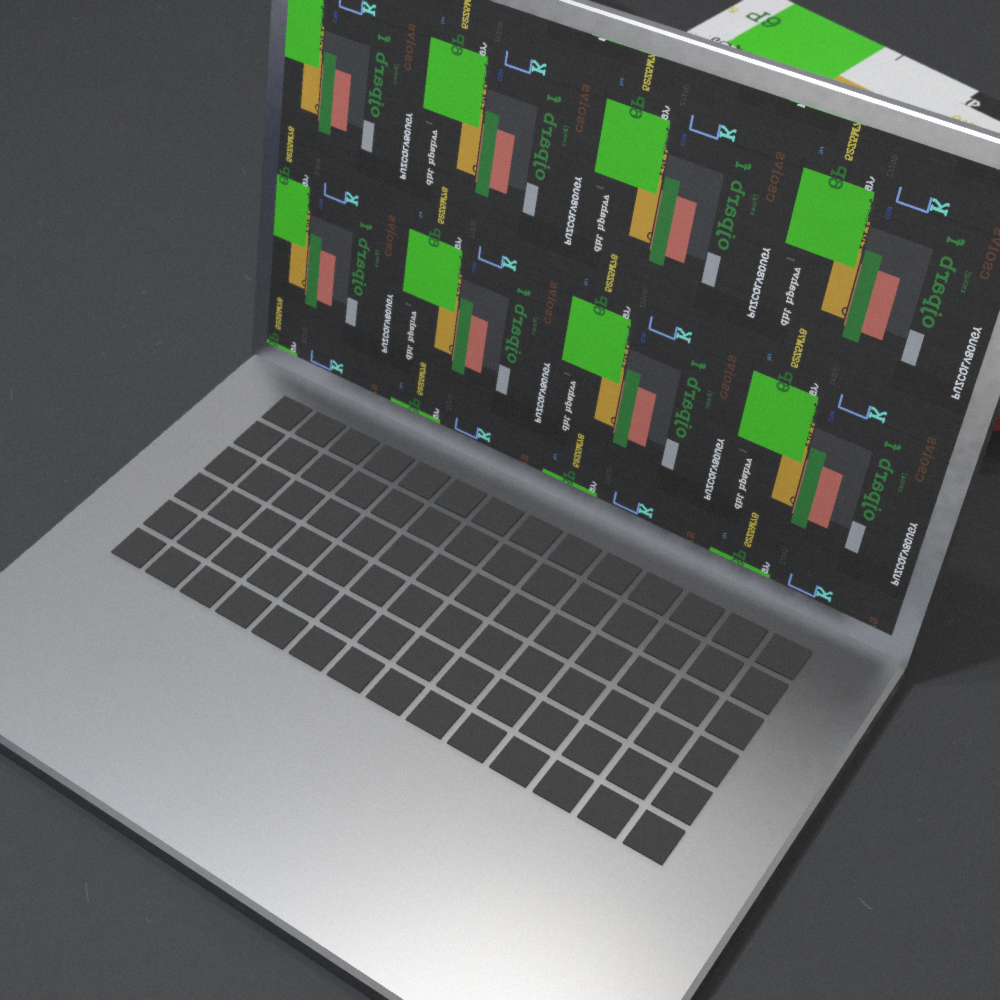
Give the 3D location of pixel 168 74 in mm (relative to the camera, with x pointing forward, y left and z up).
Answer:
(942, 191, 245)

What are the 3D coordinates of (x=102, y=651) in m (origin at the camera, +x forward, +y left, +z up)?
(0.638, 0.155, -0.059)

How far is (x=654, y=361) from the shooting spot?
0.631 m

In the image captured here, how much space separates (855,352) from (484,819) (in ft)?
0.694

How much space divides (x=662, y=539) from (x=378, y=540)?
0.380 ft

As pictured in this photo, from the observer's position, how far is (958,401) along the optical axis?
1.858 feet

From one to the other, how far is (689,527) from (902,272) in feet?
0.469

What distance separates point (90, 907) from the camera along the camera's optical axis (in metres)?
0.575

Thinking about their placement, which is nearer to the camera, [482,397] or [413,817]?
[413,817]

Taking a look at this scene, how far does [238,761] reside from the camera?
601mm

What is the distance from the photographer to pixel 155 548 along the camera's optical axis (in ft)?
2.209

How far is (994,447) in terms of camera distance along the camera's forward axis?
0.714m

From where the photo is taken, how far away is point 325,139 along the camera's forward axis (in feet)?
2.232

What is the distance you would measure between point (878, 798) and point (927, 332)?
0.555ft

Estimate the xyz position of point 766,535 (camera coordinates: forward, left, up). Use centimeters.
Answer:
(63.3, -10.3, -1.4)

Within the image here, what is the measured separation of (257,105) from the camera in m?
0.917

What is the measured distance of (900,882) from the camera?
571mm

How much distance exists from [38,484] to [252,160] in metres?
0.249

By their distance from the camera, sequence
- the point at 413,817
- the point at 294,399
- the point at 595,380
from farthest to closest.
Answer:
the point at 294,399, the point at 595,380, the point at 413,817

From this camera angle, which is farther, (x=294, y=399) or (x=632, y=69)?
(x=294, y=399)

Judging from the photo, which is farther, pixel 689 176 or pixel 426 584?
pixel 426 584

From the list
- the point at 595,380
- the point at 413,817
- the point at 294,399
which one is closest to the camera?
the point at 413,817

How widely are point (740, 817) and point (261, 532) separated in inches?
9.09
